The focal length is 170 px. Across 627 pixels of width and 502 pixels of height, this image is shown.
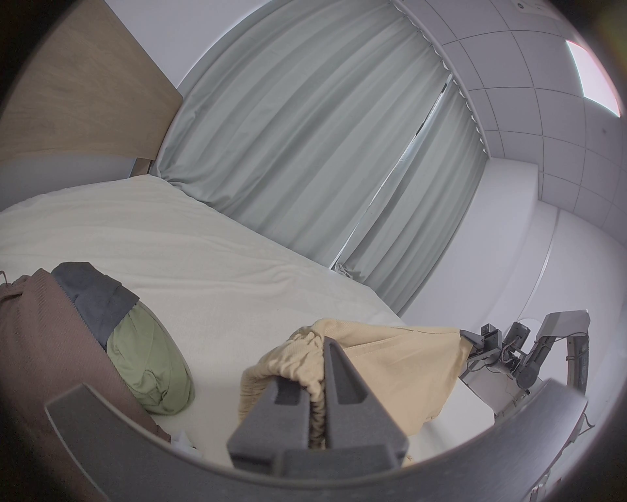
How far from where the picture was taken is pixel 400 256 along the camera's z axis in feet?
5.300

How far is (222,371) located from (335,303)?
599 mm

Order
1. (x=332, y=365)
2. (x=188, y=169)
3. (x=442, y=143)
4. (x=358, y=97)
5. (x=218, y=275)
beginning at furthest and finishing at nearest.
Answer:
(x=442, y=143)
(x=358, y=97)
(x=188, y=169)
(x=218, y=275)
(x=332, y=365)

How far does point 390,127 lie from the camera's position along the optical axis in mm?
1053

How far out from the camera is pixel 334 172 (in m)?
1.077

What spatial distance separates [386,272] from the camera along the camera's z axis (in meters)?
1.661

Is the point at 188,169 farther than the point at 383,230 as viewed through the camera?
No

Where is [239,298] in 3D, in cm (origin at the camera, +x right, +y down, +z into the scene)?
(-18.6, 11.8, 39.9)

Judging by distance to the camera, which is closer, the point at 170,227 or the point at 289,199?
the point at 170,227

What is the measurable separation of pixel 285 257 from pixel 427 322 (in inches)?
74.20

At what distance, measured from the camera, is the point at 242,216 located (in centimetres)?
100.4

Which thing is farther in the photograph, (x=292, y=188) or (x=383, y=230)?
(x=383, y=230)

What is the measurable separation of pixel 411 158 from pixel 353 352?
1.603 meters

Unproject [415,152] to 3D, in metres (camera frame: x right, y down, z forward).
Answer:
(0.872, -0.848, 1.187)

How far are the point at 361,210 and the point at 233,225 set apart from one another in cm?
91.2

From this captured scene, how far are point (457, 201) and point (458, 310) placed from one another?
127.7 centimetres

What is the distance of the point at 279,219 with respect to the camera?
110.6 centimetres

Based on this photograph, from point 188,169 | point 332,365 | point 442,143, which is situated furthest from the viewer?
point 442,143

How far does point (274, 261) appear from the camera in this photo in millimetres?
783

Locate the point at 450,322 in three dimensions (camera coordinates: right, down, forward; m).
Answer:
(1.575, 0.820, 1.523)

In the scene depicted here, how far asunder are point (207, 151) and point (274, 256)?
724mm

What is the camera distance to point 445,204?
153.6 cm

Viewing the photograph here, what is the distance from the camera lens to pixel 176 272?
0.319 metres
